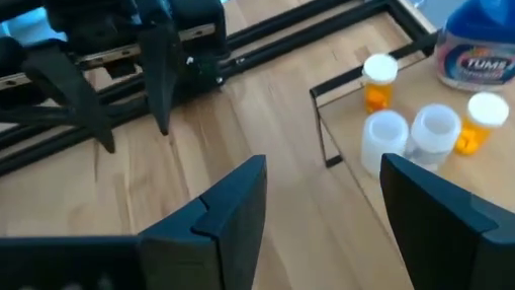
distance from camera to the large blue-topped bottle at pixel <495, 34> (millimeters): 242
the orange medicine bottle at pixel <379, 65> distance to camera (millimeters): 264
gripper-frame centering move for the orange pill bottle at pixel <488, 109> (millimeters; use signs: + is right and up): (124, -24)
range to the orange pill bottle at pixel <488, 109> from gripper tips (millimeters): 175
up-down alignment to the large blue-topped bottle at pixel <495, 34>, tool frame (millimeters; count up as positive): 23
